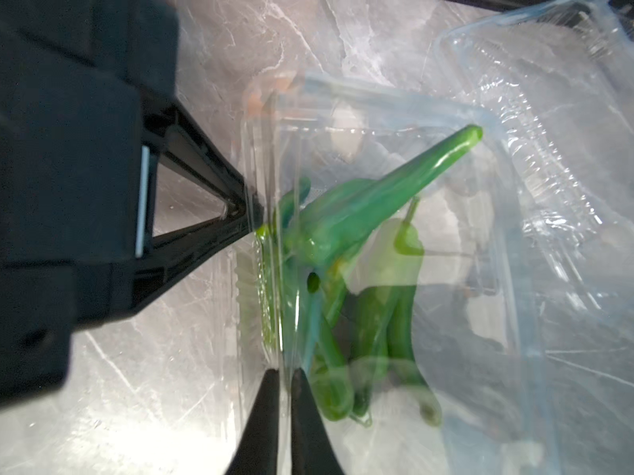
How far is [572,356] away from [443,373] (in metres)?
0.097

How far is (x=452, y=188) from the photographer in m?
0.219

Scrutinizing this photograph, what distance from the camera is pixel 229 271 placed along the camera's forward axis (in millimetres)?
169

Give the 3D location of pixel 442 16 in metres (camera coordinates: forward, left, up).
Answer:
(0.257, -0.113, 0.190)

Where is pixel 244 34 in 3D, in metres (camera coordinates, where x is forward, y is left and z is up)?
(0.209, 0.060, 0.155)

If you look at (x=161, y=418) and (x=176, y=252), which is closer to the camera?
(x=176, y=252)

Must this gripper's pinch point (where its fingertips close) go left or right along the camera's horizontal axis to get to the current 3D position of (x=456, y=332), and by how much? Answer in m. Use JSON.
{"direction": "right", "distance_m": 0.104}

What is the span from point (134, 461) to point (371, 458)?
5.34 inches

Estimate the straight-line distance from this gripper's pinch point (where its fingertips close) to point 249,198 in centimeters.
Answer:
8.2

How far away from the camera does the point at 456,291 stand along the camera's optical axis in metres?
0.201

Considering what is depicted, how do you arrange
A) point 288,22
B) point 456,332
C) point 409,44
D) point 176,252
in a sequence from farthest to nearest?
point 409,44 > point 288,22 > point 456,332 > point 176,252

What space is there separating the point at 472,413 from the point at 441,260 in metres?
0.092

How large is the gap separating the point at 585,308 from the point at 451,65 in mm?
205

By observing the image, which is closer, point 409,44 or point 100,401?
point 100,401

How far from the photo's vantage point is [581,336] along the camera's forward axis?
21.5 centimetres

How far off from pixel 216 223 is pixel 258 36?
0.576 ft

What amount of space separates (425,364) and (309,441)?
0.144m

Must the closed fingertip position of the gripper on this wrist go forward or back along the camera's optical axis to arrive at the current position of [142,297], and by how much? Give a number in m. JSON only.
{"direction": "back", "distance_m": 0.024}

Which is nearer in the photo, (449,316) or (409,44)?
(449,316)

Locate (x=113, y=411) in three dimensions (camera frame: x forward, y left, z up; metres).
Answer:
(0.140, 0.115, -0.092)

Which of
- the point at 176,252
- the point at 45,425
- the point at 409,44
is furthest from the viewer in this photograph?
the point at 409,44

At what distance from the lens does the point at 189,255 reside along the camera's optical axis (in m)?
0.092

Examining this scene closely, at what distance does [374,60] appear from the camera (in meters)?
0.230

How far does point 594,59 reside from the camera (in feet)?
0.928

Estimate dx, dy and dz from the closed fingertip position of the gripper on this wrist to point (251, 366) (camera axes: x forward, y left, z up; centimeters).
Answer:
(6.6, 2.9, -2.5)

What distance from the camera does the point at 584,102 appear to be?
268mm

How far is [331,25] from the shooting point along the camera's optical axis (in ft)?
0.752
